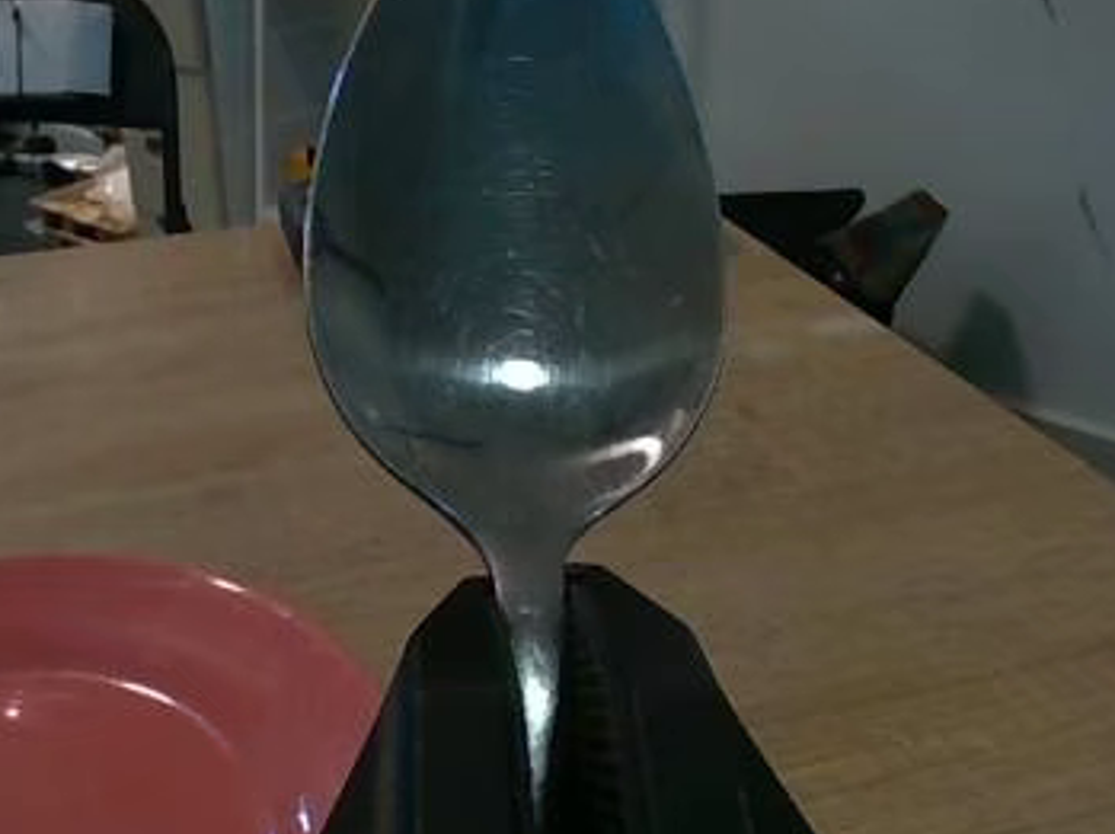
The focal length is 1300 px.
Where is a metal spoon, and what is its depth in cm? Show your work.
Position in the image: (512, 260)
Endpoints: (314, 348), (717, 348)
Span in the image = 717 − 314 = 403 px
True span ≈ 3.9 cm
Distance from the camera = focal length × true span / span in the image = 1300 × 3.9 / 403 = 12.6 cm
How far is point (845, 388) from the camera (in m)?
0.500
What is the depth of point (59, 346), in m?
0.560
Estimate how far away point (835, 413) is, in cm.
48.2
